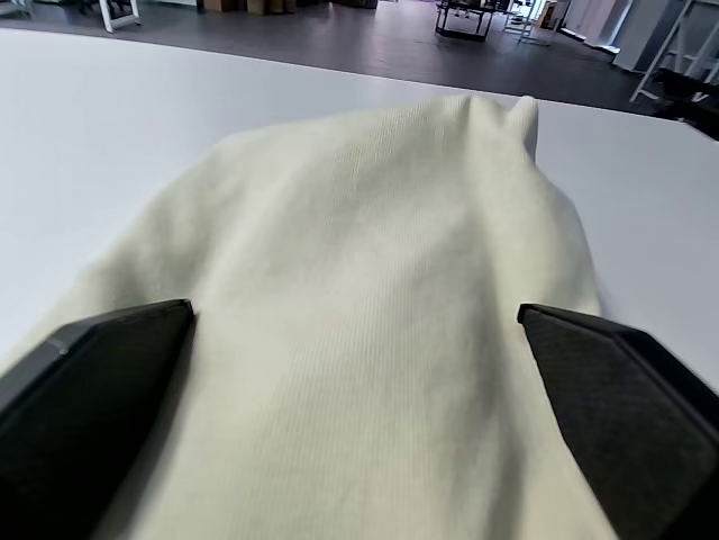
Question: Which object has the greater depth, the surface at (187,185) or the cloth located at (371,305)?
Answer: surface at (187,185)

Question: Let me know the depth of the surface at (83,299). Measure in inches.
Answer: 3.7

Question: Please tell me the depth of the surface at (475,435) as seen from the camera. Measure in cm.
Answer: 7.4

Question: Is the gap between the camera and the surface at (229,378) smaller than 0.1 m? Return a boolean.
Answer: True

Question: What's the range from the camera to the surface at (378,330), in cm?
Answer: 8.8

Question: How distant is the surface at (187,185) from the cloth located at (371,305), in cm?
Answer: 8.1

